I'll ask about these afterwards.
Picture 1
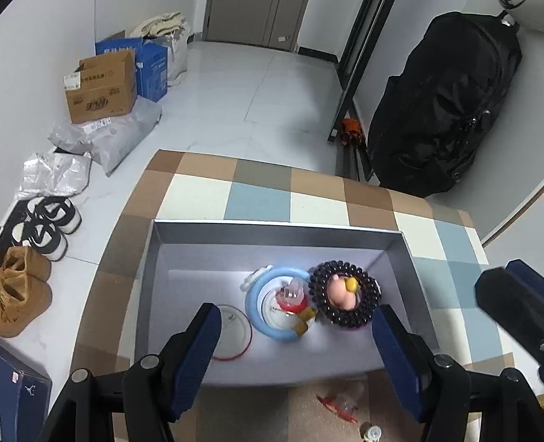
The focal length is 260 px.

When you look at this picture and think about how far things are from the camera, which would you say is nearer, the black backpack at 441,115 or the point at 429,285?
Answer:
the point at 429,285
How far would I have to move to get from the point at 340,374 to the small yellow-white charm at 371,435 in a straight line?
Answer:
~0.055 m
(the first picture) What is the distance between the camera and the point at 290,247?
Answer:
~0.189 m
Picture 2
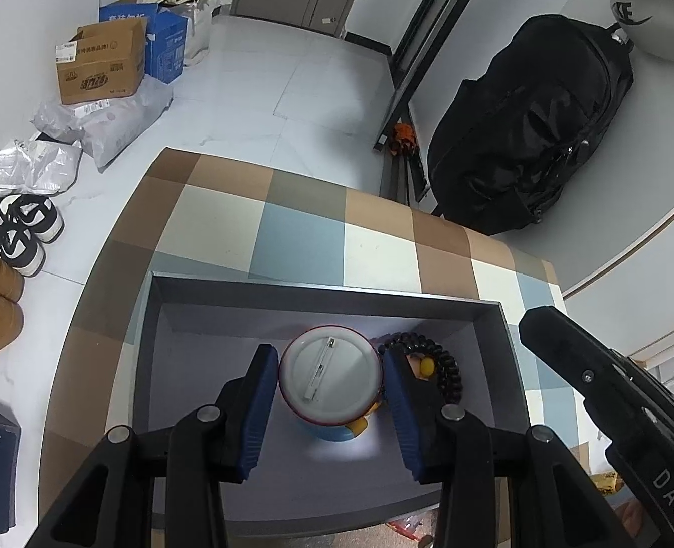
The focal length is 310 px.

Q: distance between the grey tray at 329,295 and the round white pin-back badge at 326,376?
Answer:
~0.035 m
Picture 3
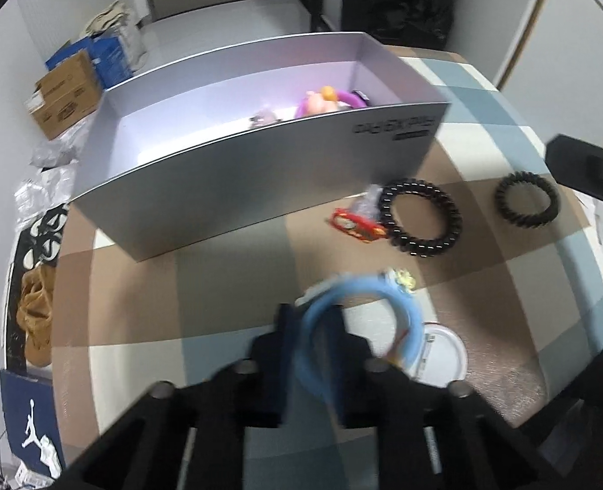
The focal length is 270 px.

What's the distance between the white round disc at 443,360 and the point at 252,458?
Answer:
~0.102 m
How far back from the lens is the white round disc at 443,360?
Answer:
~0.113 m
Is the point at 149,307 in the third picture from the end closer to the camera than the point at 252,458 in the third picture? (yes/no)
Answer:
no
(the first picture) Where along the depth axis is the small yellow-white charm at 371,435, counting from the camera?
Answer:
~0.129 m
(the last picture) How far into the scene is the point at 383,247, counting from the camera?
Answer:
~0.142 m
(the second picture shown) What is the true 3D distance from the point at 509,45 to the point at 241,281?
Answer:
~0.575 m
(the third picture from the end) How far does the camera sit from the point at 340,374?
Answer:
~0.167 m
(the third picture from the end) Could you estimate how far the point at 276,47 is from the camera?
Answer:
~1.991 m
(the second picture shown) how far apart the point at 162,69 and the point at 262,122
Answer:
~0.462 m
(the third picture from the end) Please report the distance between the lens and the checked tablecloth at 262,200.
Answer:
~0.266 m
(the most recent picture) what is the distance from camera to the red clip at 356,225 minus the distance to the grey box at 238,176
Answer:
~0.026 m
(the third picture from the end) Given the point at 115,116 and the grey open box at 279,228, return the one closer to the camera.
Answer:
the grey open box at 279,228
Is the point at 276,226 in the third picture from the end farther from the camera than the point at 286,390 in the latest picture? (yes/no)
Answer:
yes
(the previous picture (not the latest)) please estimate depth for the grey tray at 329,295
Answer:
~0.135 m
